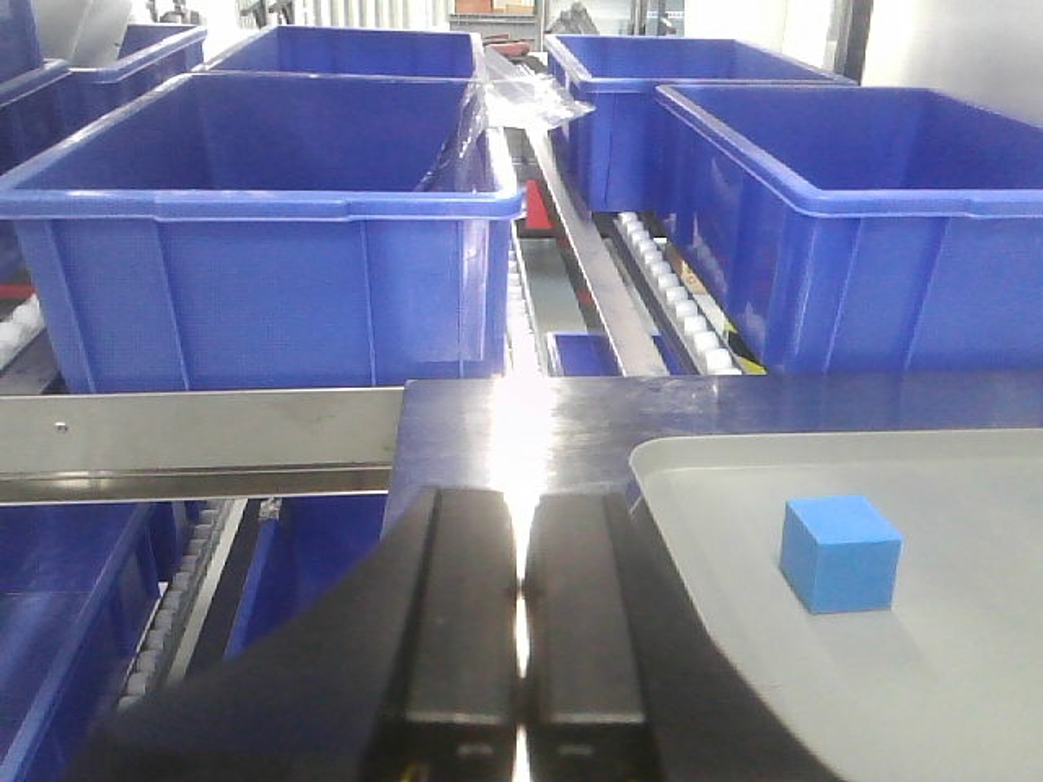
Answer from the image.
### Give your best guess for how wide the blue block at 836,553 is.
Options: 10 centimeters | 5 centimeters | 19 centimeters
5 centimeters

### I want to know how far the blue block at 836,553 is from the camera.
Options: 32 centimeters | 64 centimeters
32 centimeters

